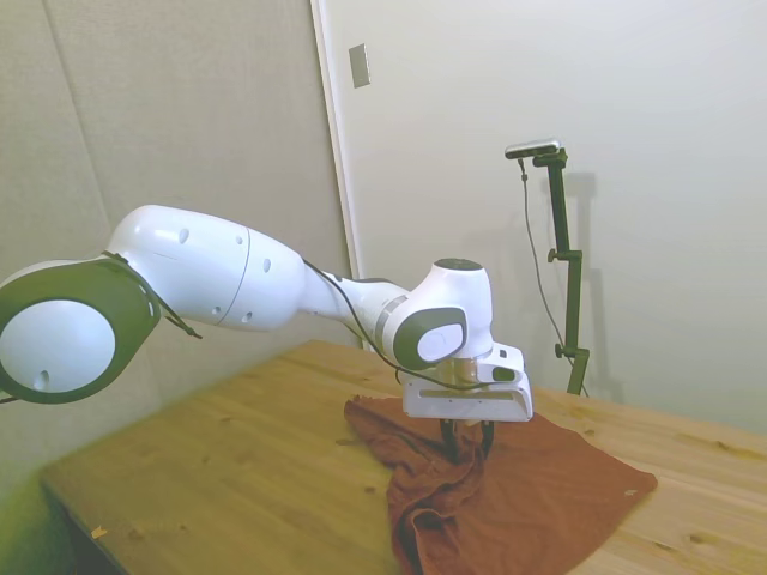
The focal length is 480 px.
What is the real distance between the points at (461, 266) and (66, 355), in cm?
44.9
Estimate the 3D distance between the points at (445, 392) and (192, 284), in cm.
42.5
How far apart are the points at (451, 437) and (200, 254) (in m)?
0.500
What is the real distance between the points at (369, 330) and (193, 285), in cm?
27.0
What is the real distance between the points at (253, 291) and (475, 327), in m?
0.316
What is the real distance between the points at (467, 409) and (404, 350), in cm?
19.3
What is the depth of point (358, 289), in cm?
68.7
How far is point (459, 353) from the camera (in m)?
0.669
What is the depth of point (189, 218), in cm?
45.7
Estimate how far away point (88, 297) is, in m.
0.358
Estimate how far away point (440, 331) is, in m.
0.608
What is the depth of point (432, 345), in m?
0.609
